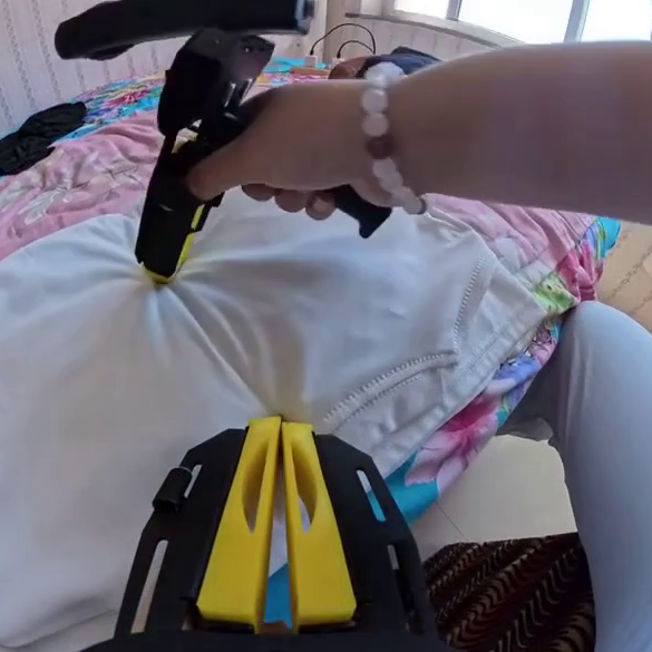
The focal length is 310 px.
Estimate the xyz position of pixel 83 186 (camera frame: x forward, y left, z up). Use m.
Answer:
(0.378, 0.348, 0.242)

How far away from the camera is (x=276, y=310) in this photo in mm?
227

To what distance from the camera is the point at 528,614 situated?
21.9cm

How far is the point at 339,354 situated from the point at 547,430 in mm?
456

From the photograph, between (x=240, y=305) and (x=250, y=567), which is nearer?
(x=250, y=567)

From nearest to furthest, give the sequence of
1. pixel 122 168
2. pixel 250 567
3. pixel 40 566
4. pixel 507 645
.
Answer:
1. pixel 250 567
2. pixel 40 566
3. pixel 507 645
4. pixel 122 168

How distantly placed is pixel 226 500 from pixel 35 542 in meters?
0.16

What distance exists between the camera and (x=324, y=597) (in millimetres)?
49

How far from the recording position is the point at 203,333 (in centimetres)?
20.4

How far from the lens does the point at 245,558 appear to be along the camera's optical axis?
5.6 centimetres

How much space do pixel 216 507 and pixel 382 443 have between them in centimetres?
14.6

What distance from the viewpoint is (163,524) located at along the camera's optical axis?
0.201 ft

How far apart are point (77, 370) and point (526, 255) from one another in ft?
1.54

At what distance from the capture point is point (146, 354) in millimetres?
187

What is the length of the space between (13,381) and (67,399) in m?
0.06

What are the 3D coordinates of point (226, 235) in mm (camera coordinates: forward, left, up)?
(278, 87, 85)

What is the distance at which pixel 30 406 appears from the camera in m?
0.15

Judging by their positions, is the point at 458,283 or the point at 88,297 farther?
the point at 458,283

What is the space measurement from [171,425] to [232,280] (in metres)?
0.12

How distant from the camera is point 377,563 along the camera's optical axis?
58 millimetres

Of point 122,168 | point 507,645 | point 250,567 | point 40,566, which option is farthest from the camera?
point 122,168

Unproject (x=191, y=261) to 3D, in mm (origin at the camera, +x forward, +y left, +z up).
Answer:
(249, 109, 58)

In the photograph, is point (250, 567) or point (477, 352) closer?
point (250, 567)
